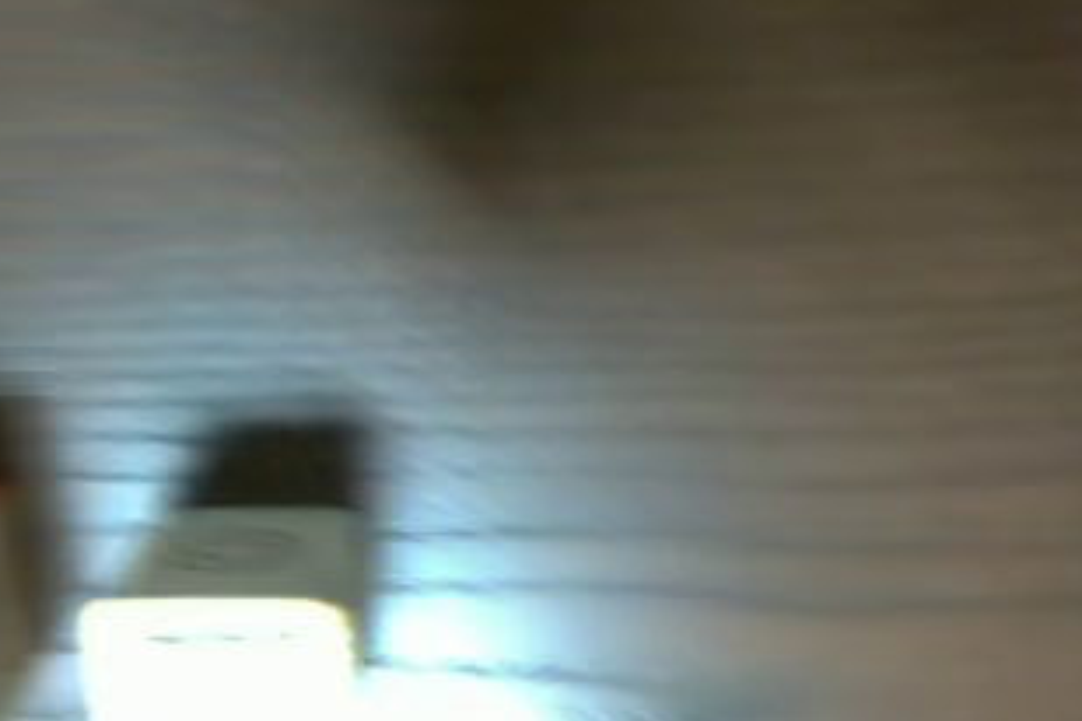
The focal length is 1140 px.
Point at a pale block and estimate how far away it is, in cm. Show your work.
Position in the image: (218, 649)
Opposite edges: (82, 661), (358, 661)
Size in the image = 358 - 82 = 276 px
Actual size ≈ 3.5 cm
Depth = focal length × actual size / size in the image = 1140 × 3.5 / 276 = 14.5 cm
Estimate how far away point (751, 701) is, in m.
0.177
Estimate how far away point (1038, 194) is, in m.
0.155
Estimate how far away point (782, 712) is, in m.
0.178
